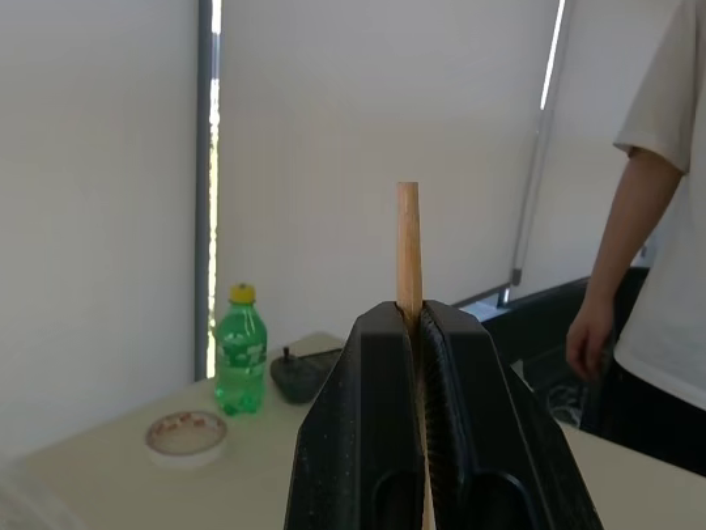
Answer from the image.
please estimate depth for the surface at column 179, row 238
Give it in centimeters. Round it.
around 78 cm
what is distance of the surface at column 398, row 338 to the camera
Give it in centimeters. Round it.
around 8 cm
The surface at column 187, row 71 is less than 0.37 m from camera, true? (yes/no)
no
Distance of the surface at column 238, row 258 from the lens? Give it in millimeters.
around 869 mm
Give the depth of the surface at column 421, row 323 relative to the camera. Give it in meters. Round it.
around 0.09 m
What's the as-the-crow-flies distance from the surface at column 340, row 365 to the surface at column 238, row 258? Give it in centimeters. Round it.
around 82 cm
